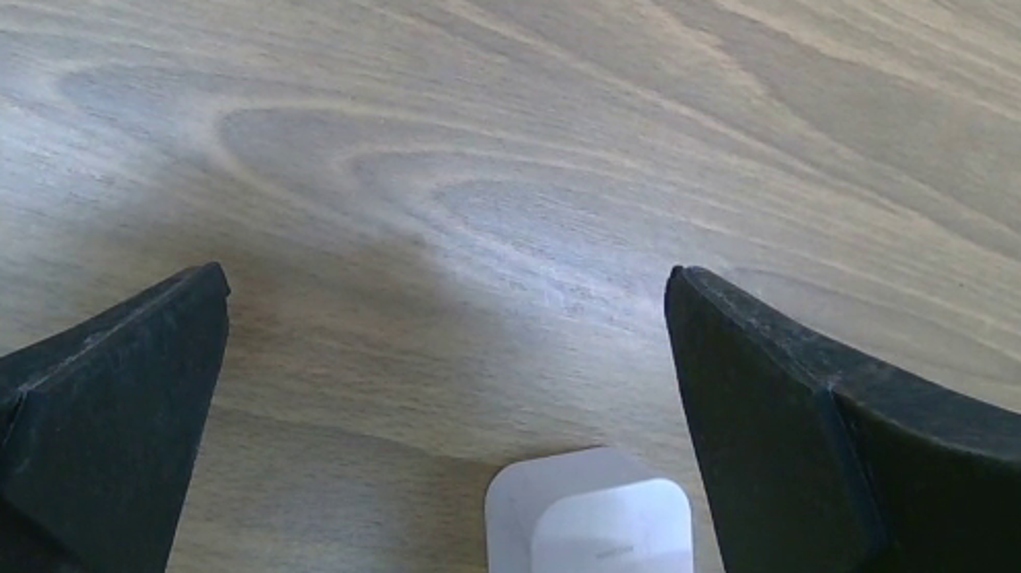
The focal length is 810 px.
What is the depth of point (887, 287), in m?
0.269
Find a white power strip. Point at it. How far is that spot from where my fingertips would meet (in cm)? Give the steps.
Where the fingertips would meet: pixel (446, 283), depth ≈ 14.9 cm
White power strip: pixel (588, 534), depth ≈ 19.3 cm
Forward = object depth - fingertip depth = 19.3 - 14.9 = 4.4 cm
Right of the fingertips ≈ 3.2 cm
Down from the fingertips ≈ 6.5 cm
Straight-line distance = √(forward² + right² + down²) = √(4.4² + 3.2² + 6.5²) = 8.5 cm
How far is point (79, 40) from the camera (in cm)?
18.3
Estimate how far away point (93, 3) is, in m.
0.184
